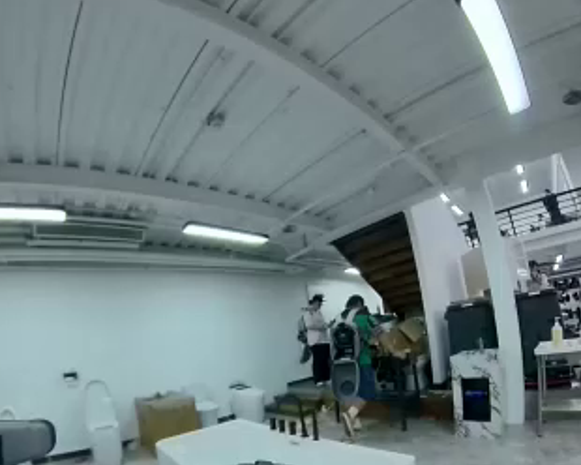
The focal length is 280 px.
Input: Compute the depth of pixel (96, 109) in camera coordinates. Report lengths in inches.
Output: The depth is 71.6 in.
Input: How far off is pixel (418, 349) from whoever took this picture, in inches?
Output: 127.9 in.
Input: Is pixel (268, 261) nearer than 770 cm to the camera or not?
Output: yes
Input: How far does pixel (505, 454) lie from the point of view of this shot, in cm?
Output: Somewhere near 156.2 cm.
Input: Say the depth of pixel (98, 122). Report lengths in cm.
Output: I'd estimate 192.1 cm.
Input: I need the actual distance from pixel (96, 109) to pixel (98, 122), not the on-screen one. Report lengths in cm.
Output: Roughly 13.0 cm.
